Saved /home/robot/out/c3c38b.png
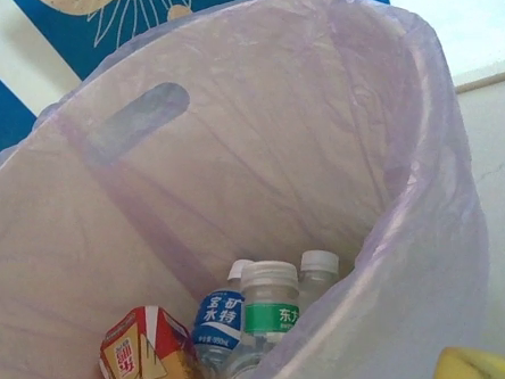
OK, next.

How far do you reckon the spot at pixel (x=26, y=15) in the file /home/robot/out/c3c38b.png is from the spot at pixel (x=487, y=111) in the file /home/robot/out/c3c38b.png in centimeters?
57.6 cm
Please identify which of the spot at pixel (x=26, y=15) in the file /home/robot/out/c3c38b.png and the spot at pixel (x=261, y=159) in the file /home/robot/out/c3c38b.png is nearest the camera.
the spot at pixel (x=261, y=159) in the file /home/robot/out/c3c38b.png
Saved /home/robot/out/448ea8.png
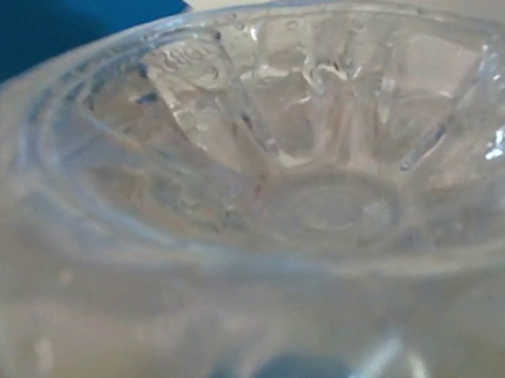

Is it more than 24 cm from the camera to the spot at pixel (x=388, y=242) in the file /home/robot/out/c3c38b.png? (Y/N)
N
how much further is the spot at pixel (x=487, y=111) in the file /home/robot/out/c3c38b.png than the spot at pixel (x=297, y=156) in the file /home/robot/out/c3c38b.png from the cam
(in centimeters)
20.0 cm
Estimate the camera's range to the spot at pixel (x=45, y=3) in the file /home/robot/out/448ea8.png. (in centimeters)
50.4 cm
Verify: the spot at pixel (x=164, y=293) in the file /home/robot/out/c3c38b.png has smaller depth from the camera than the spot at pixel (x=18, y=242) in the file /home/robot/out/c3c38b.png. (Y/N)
N
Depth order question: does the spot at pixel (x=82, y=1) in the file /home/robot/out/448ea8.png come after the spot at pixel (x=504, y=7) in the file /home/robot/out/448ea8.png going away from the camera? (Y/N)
Y
